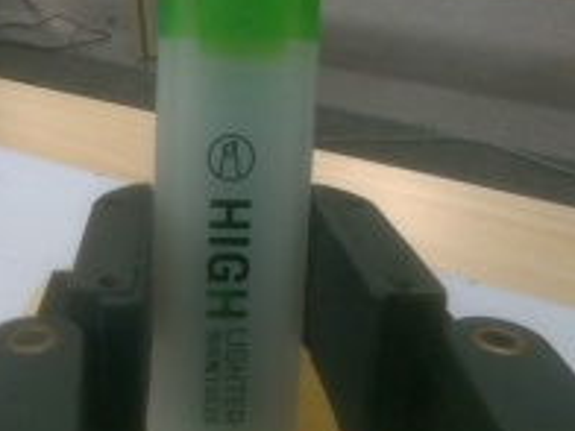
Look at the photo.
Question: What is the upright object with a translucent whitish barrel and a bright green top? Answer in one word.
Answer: Highlighter

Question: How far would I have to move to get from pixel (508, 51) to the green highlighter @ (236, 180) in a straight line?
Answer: 80.3in

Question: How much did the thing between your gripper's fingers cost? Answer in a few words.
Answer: I can't tell from the photo.

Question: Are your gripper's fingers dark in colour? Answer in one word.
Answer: Yes

